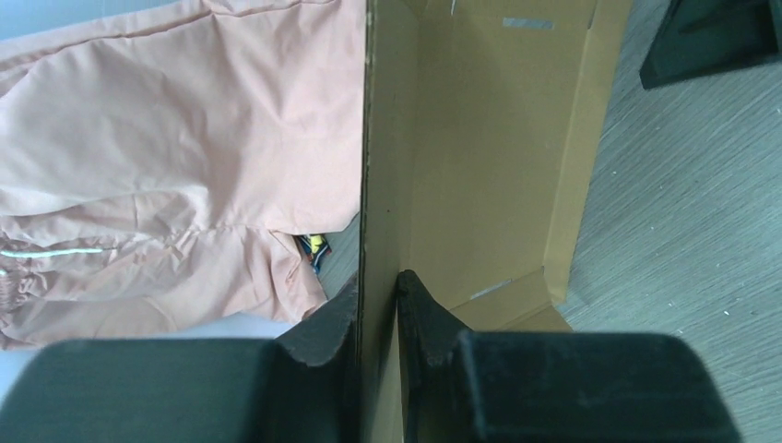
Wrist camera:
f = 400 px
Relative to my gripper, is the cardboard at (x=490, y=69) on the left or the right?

right

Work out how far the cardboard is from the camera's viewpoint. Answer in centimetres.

~22.4cm

